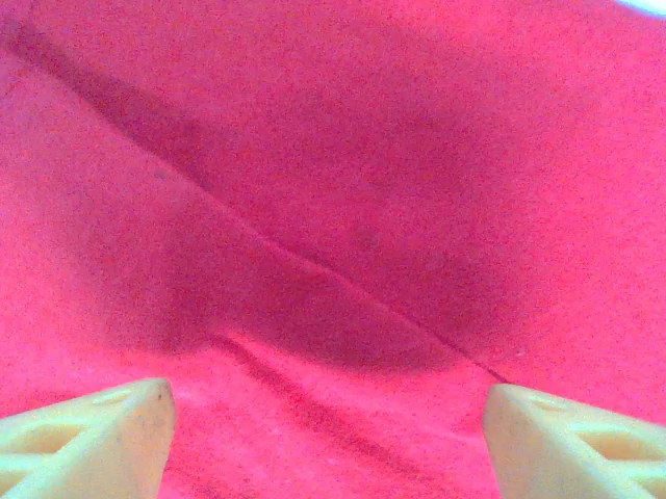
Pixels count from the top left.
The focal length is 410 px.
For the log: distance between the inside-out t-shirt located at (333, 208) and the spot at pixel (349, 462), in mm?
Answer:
About 77 mm.
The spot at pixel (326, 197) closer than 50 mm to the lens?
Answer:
No.
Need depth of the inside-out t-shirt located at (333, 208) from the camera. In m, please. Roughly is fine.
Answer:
About 0.12 m.
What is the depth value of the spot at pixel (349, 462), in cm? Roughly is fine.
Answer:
About 12 cm.
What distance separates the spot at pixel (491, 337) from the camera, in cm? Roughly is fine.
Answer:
About 12 cm.
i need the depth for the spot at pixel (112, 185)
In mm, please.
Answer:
About 123 mm.
